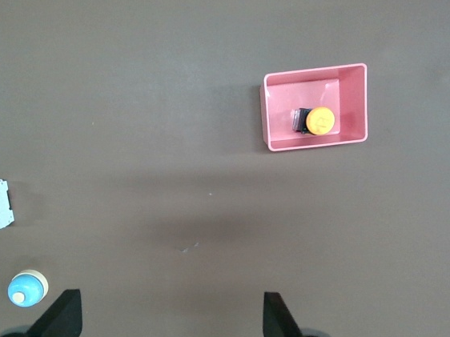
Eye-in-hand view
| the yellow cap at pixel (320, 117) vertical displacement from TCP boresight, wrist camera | 4.9 in up. |
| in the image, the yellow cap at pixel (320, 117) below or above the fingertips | Above. |
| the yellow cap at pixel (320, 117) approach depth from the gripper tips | 11.0 in. |
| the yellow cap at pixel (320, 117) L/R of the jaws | Right. |
